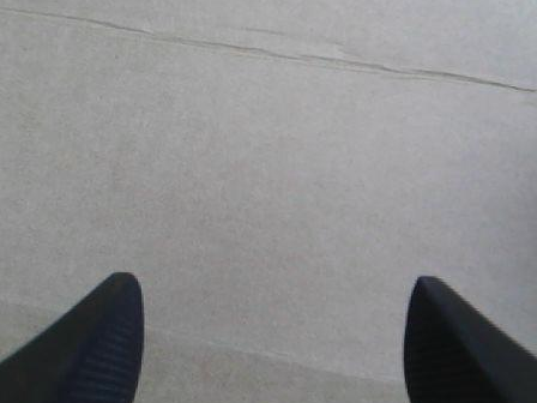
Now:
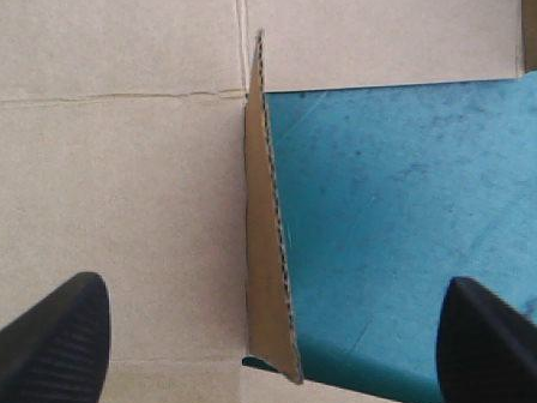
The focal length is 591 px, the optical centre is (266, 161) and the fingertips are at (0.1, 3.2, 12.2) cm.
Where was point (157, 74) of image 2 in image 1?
[505, 60]
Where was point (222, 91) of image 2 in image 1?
out of view
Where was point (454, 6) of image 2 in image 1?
out of view
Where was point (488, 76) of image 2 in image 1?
out of view
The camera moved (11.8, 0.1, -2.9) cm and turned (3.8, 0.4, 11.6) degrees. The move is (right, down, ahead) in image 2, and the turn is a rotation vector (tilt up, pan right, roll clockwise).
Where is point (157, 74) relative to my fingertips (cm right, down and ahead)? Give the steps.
In image 1: (505, 60)
Lens distortion: small
Without the rotation = (505, 60) rotated by (-3.8, -0.4, -11.6) degrees = (477, 55)
Shift in x = 477 - 157 = 320 px
Pixels from centre = 477 - 266 = 211 px
Depth = (focal length * move right - pixels from centre * move ahead) / shift = (591 * 11.8 - 211 * (-2.9)) / 320 = (6973.8 - (-611.9)) / 320 = 7585.7 / 320 = 23.7 cm
Right of the camera = (x - centre x) * depth / focal length = (157 - 266) * 23.7 / 591 = -4.4 cm
Down from the camera = (y - centre y) * depth / focal length = (74 - 161) * 23.7 / 591 = -3.5 cm
From the fingertips = (right, down, depth) - fingertips = (-4.4, -3.5, 23.7) - (0.1, 3.2, 12.2) = (-4.5, -6.7, 11.5) cm
Would the fingertips close on that exact spot? no
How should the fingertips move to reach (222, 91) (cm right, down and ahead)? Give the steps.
In image 1: out of view, so can't triangulate
Depth ~ 23.3 cm
Right of the camera = (x - centre x) * depth / focal length = (222 - 266) * 23.3 / 591 = -1.7 cm
Down from the camera = (y - centre y) * depth / focal length = (91 - 161) * 23.3 / 591 = -2.8 cm
From the fingertips = (right, down, depth) - fingertips = (-1.7, -2.8, 23.3) - (0.1, 3.2, 12.2) = (-1.8, -6.0, 11.1) cm
Would the fingertips close on that exact spot? no
